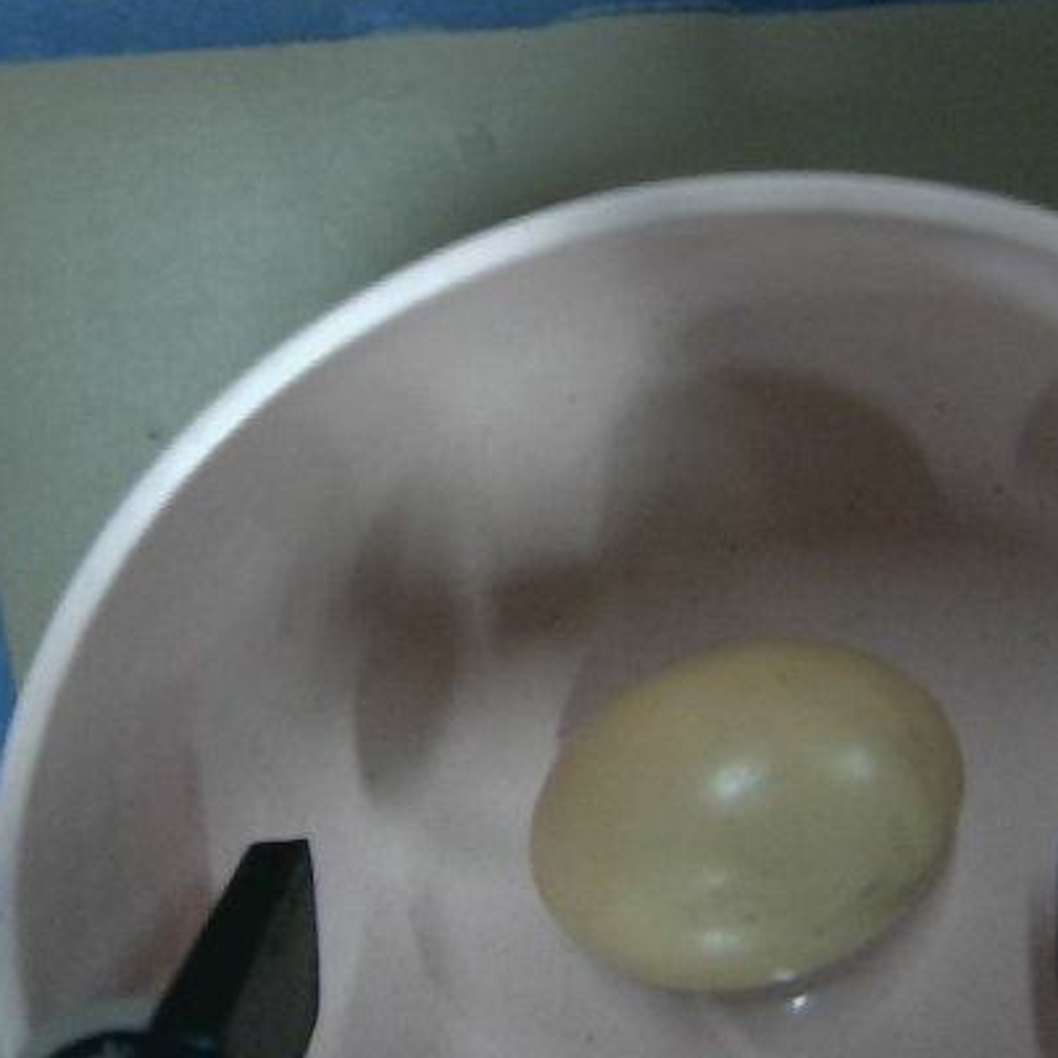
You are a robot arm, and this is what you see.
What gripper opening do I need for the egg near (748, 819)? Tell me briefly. I'd say 5.6cm.
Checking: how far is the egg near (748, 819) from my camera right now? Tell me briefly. 15.0cm, roughly.
